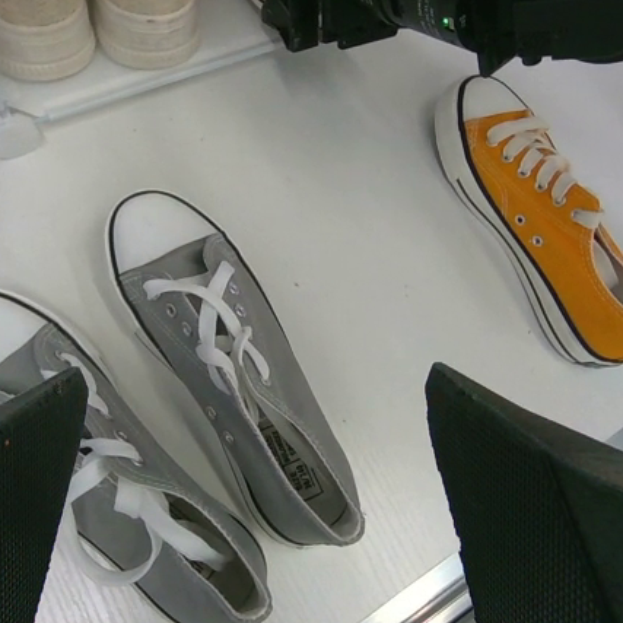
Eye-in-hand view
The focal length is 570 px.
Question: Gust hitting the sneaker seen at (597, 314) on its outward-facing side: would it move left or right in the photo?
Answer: left

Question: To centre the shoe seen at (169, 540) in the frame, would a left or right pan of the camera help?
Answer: left

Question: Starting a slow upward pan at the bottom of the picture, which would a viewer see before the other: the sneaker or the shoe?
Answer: the shoe

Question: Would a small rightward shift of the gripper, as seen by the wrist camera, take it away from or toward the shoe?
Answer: away from

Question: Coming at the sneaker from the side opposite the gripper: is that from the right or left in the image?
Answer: right

